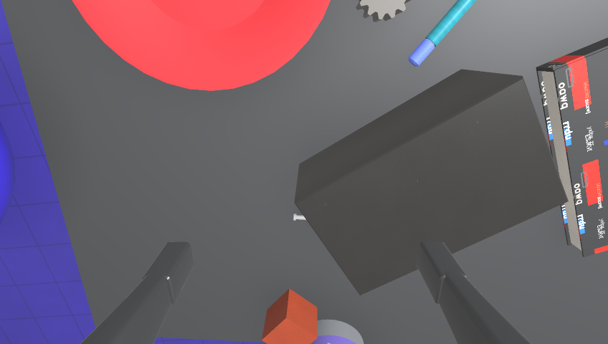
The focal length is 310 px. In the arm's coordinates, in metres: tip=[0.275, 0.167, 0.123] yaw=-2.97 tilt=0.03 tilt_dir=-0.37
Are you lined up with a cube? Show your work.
Cube: at (290, 320)
Where the gripper would land: (307, 200)
Gap right in the image ≈ -0.013 m
Gap up in the image ≈ -0.107 m
Image right, in the arm's axes = (cos(yaw), sin(yaw)) = (cos(-2.97), sin(-2.97)) = (-0.985, -0.171)
Image up, in the arm's axes = (-sin(yaw), cos(yaw)) = (0.171, -0.985)
Move = gap right · image right + gap up · image up = -0.013 · (-0.985, -0.171) + (-0.107) · (0.171, -0.985) = (-0.005, 0.108) m
Goal = tip + move = (0.275, 0.167) + (-0.005, 0.108) = (0.270, 0.275) m
Distance to move = √((-0.005)² + 0.108²) = 0.108 m
Lined up (within 0.02 m)? 0.108 ≥ 0.02, so no
